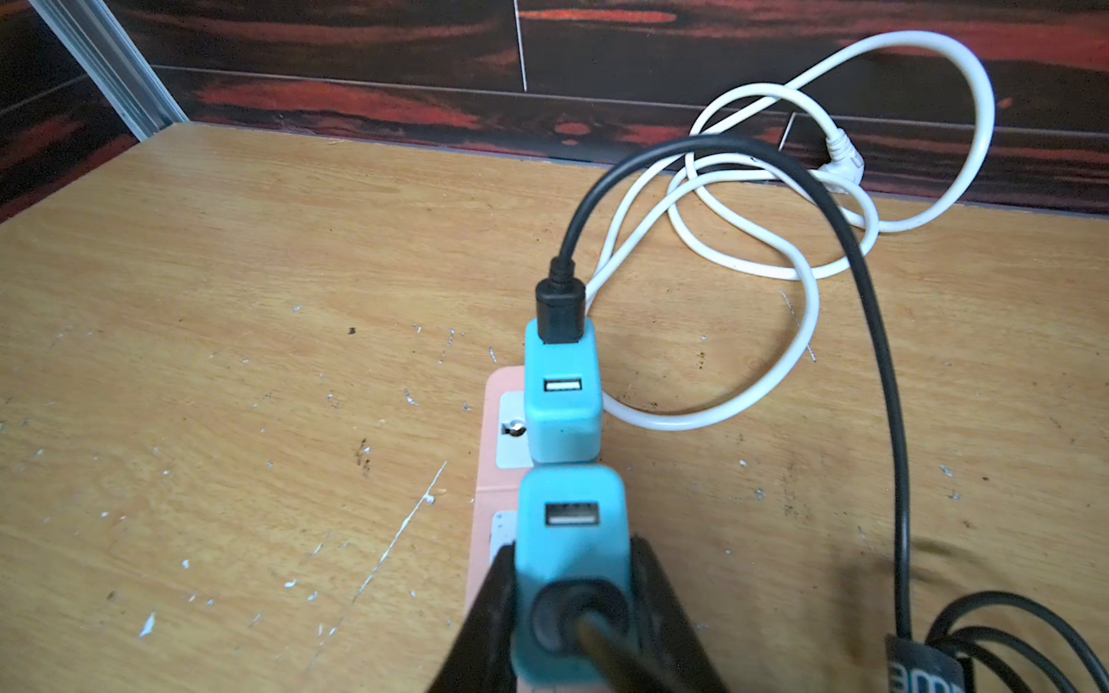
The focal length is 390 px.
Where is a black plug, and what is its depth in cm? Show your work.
Position in the image: (564, 319)
Edges: (536, 300), (584, 299)
Size in the image = √((584 - 536)² + (300 - 299)²) = 48 px
Real size ≈ 1.4 cm
Depth = focal length · real size / size in the image = 390 · 1.4 / 48 = 11.4 cm
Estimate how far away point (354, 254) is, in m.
0.289
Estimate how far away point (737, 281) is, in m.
0.254
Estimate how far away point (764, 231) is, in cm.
26.7
